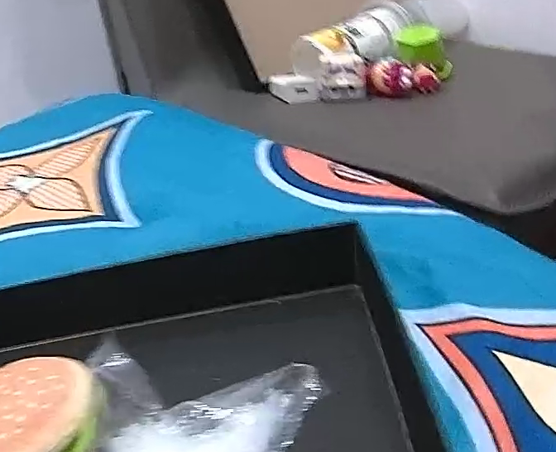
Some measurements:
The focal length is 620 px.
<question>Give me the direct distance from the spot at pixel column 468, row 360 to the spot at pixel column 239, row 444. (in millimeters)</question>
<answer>110 millimeters.</answer>
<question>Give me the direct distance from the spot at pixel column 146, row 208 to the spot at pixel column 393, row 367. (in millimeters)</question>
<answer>213 millimeters.</answer>
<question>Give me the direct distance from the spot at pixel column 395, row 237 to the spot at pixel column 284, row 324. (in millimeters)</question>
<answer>82 millimeters.</answer>
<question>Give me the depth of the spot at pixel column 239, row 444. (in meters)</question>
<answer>0.165 meters.</answer>
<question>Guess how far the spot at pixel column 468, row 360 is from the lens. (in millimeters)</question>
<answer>233 millimeters.</answer>
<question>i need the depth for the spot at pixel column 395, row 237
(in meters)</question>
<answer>0.310 meters.</answer>
